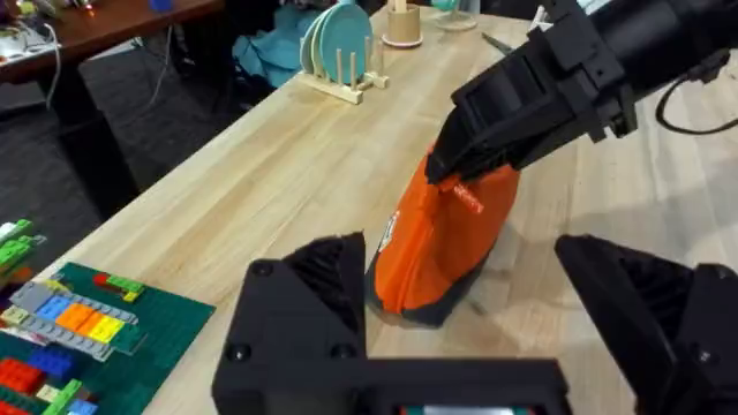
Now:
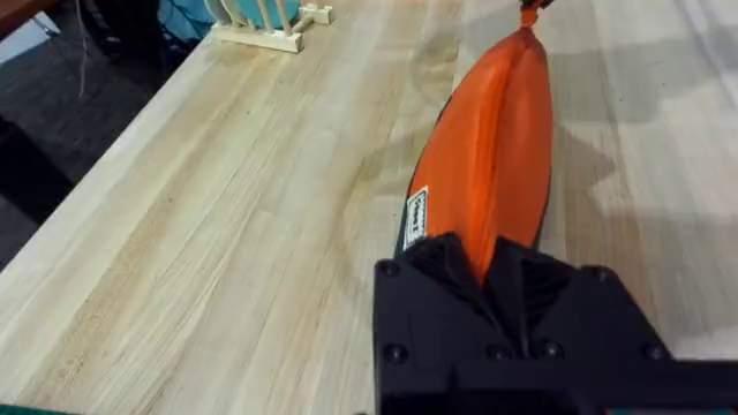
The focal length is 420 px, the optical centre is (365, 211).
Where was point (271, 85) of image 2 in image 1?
[333, 123]
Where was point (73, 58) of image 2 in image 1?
[151, 69]
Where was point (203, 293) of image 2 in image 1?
[266, 243]
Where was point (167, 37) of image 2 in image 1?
[238, 69]
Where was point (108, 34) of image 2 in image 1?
[186, 55]
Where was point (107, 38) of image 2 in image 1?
[183, 59]
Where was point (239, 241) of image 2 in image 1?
[294, 217]
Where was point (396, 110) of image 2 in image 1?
[419, 157]
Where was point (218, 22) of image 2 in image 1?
[303, 71]
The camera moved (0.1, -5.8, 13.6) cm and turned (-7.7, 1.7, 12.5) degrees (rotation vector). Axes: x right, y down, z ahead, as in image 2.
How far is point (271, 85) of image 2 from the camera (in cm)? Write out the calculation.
In image 1: (333, 123)
Lens distortion: small
Without the rotation = (333, 123) rotated by (7.7, -1.7, -12.5) degrees = (294, 73)
Disparity in x = 294 − 271 = 23 px
Pixels from centre = 294 − 365 = -71 px
Depth = (focal length × move right − pixels from centre × move ahead) ÷ disparity = (420 × 0.1 − (-71) × 13.6) ÷ 23 = (42 − (-965.6)) ÷ 23 = 1007.6 ÷ 23 = 43.8 cm
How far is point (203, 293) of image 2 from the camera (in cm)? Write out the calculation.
In image 1: (266, 243)
Lens distortion: small
Without the rotation = (266, 243) rotated by (7.7, -1.7, -12.5) degrees = (257, 209)
Disparity in y = 209 − 293 = -84 px
Pixels from centre = 209 − 211 = -2 px
Depth = (focal length × move down − pixels from centre × move ahead) ÷ disparity = (420 × (-5.8) − (-2) × 13.6) ÷ (-84) = (-2436 − (-27.2)) ÷ (-84) = -2408.8 ÷ (-84) = 28.7 cm
